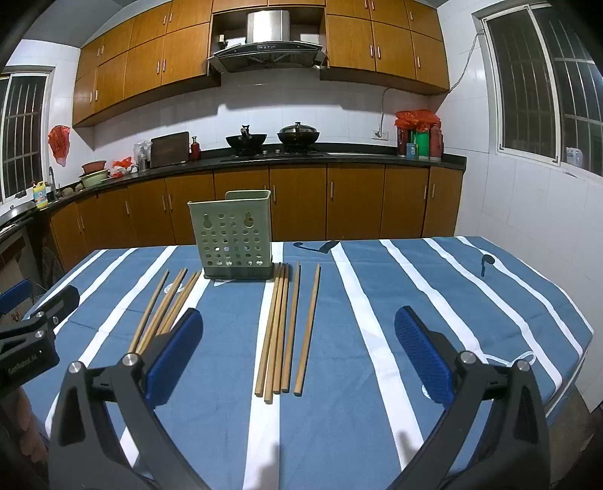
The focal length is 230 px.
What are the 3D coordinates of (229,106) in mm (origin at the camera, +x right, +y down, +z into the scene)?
(-622, -1237, 1716)

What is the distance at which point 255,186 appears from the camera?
1482 mm

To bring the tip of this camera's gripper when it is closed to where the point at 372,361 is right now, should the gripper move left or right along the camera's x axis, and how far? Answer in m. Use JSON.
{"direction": "right", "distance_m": 0.082}

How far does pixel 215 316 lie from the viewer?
30.8 cm

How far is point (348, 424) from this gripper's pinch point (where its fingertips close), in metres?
0.140

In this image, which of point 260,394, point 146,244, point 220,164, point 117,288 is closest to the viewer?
point 260,394

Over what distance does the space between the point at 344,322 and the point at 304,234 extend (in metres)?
1.367

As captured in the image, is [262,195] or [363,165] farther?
[363,165]

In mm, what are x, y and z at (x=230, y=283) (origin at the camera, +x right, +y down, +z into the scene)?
(-121, 66, 389)

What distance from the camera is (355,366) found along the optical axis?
22.9 cm

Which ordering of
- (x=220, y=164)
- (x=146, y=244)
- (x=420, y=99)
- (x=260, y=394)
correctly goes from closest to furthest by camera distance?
(x=260, y=394)
(x=220, y=164)
(x=146, y=244)
(x=420, y=99)

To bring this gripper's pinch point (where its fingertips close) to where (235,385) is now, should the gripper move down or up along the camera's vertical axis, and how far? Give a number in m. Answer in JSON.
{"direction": "down", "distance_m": 0.111}

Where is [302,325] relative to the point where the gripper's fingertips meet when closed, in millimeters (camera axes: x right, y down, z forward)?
(2, 69, 167)

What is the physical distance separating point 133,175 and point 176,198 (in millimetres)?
577

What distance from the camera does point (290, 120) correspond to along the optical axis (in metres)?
1.814

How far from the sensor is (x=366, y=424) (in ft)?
0.527

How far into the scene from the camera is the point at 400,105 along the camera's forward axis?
1776mm

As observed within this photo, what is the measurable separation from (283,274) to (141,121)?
2368 mm

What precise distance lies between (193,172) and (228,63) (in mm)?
964

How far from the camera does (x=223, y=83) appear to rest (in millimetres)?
1621

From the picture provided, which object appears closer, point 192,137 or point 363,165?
point 363,165

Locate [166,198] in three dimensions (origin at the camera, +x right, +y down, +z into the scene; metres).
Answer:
(-0.971, -0.340, 1.454)

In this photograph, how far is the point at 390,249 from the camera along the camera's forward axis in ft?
1.657

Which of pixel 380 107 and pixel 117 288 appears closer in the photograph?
pixel 117 288

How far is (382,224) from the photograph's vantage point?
1658 mm

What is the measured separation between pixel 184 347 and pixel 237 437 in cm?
14.5

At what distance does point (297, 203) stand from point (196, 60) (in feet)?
4.648
